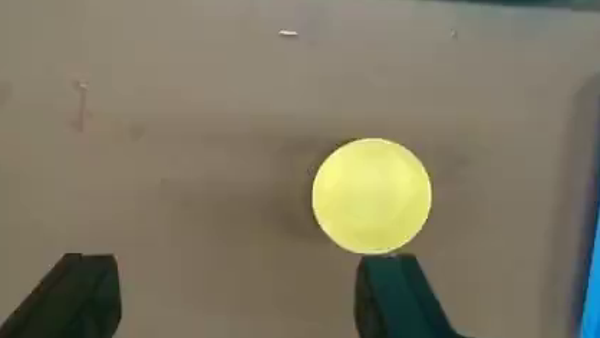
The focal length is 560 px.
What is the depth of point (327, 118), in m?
0.593
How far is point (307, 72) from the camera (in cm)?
58.8
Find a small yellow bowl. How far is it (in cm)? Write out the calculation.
Location: (373, 187)
Opposite edges: (330, 154), (412, 237)
Span in pixels = √((412 − 330)² + (237 − 154)²) = 117 px
Real span ≈ 11.9 cm
Depth = focal length × real span ÷ span in pixels = 560 × 11.9 ÷ 117 = 57.0 cm
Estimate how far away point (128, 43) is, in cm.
59.0
